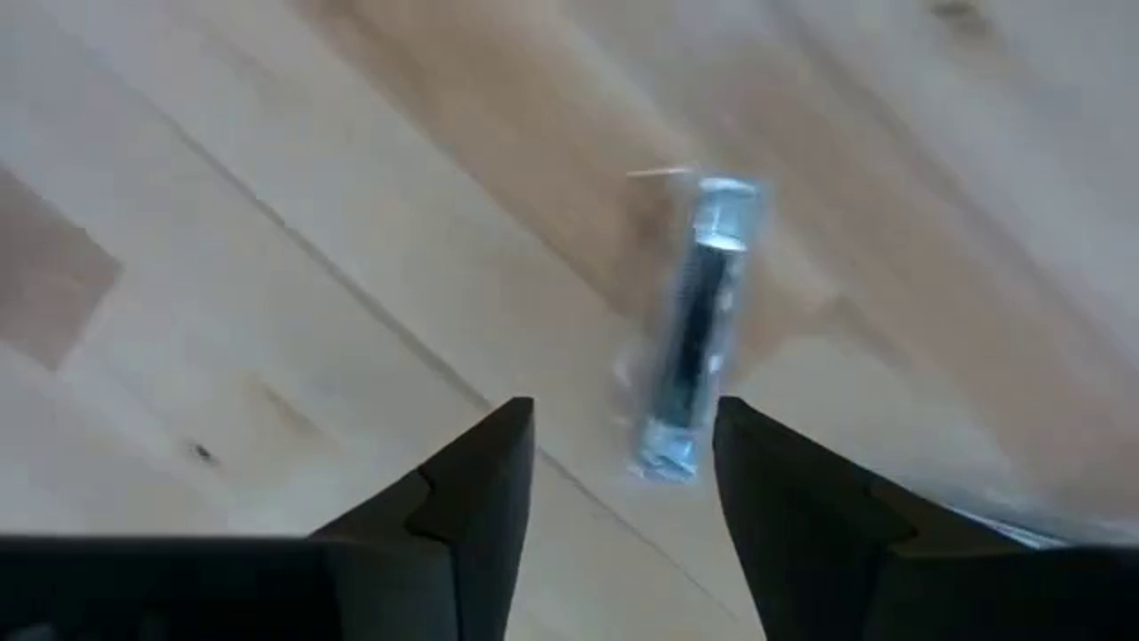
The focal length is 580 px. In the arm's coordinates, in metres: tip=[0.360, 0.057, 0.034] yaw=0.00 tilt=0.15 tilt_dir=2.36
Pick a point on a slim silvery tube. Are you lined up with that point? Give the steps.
Slim silvery tube: pixel (693, 330)
Where the gripper would land: (628, 349)
Gap right in the picture ≈ 0.016 m
Gap up in the picture ≈ 0.005 m
Picture right, in the arm's axes = (cos(yaw), sin(yaw)) = (cos(0.00), sin(0.00)) = (1.000, 0.000)
Picture up, in the arm's axes = (-sin(yaw), cos(yaw)) = (0.000, 1.000)
Move = gap right × picture right + gap up × picture up = 0.016 × (1.000, 0.000) + 0.005 × (0.000, 1.000) = (0.016, 0.005) m
Target = tip + move = (0.360, 0.057) + (0.016, 0.005) = (0.376, 0.062) m
Length of the move = √(0.016² + 0.005²) = 0.017 m
Lined up (within 0.02 m)? 0.017 < 0.02, so yes
